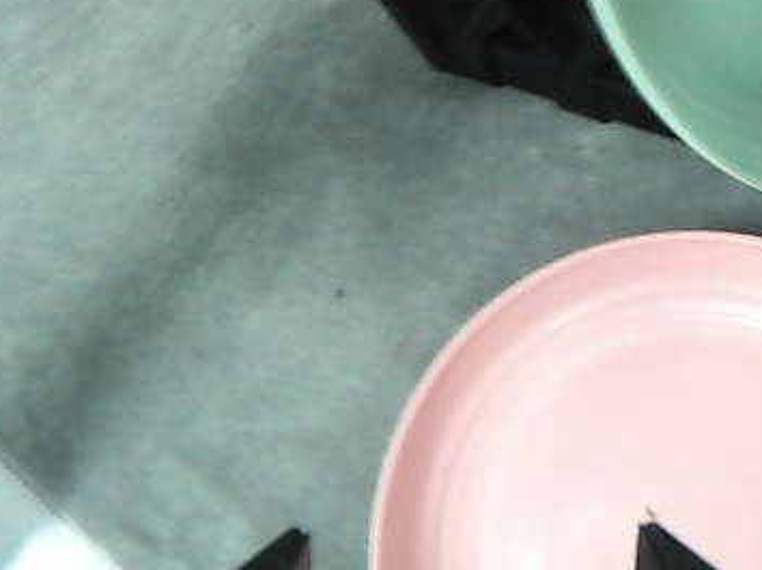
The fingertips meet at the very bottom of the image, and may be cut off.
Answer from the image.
forward reach from the fingertips to the pink plate at (730, 500) = 17 cm.
the pink plate at (730, 500) side relative to gripper (left/right) = Right.
